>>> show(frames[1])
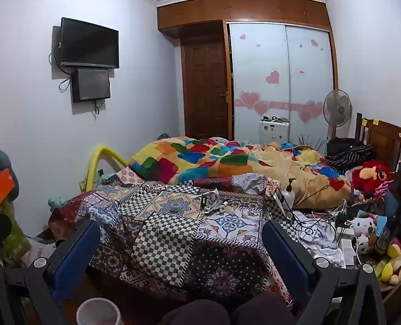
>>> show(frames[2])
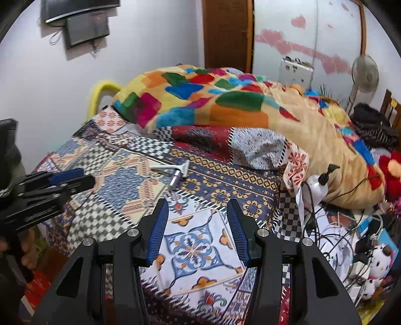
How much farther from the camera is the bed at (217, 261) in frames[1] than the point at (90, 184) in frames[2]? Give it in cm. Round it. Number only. 36
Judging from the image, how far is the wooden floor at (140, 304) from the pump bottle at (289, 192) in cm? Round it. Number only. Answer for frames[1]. 88
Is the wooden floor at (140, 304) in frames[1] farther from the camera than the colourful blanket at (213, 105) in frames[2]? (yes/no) yes
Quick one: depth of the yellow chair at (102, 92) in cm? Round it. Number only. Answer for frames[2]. 110
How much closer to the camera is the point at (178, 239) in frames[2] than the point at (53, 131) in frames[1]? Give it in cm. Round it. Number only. 83
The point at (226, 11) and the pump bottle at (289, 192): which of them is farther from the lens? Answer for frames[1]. point at (226, 11)
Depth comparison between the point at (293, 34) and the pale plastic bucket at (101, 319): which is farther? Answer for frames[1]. point at (293, 34)
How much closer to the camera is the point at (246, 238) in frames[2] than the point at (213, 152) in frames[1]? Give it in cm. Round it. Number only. 129
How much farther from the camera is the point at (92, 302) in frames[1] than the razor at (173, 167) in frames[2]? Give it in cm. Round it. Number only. 17
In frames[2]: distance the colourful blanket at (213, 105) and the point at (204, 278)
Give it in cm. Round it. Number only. 45
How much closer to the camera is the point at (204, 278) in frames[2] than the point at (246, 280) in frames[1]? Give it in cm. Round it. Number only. 26
